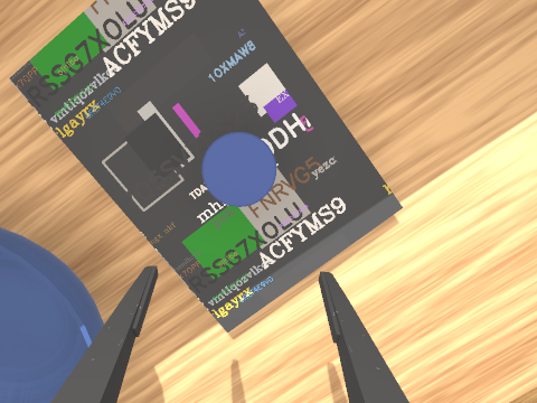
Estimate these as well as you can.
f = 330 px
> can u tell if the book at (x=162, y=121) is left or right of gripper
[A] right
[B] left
[B]
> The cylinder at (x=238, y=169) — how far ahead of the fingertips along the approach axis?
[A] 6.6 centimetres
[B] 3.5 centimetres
[A]
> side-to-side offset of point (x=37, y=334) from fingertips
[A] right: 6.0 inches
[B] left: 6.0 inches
[B]
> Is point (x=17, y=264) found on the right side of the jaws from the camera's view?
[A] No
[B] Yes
[A]
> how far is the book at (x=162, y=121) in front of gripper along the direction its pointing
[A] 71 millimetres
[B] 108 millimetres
[B]
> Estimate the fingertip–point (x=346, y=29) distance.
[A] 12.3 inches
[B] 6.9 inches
[B]
